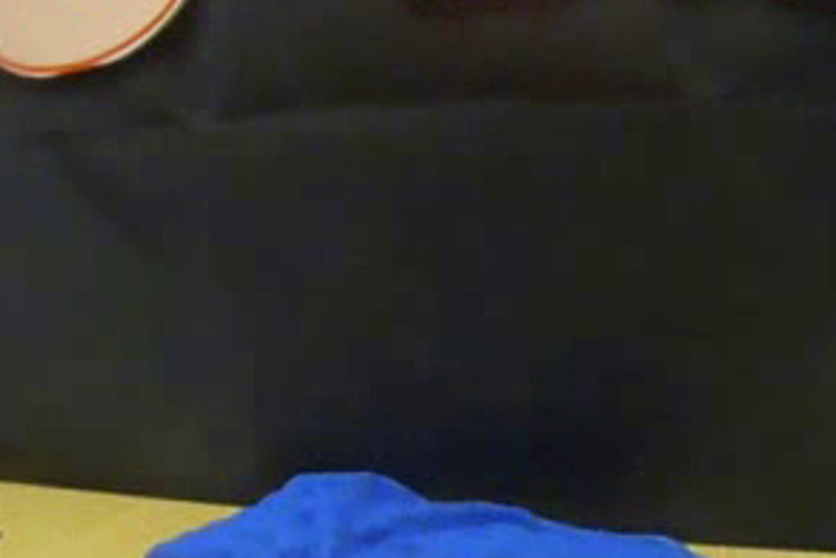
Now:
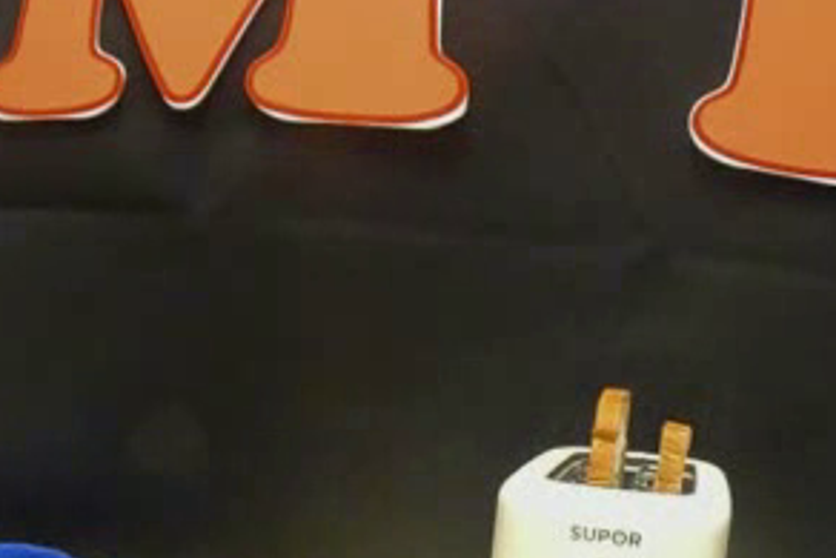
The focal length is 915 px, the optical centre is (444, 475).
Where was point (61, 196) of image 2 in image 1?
[515, 84]
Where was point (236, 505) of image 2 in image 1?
[734, 450]
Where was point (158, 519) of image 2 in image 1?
[633, 467]
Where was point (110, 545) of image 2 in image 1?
[576, 498]
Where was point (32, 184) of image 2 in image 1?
[476, 73]
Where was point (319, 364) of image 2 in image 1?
out of view
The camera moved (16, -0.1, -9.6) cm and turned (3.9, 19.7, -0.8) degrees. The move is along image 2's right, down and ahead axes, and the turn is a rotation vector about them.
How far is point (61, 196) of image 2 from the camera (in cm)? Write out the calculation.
In image 1: (515, 84)
Lens distortion: too large to triangulate
Depth by eye ≈ 62.3 cm
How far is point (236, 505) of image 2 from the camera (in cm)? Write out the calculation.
In image 1: (734, 450)
Lens distortion: too large to triangulate
Depth by eye ≈ 69.2 cm
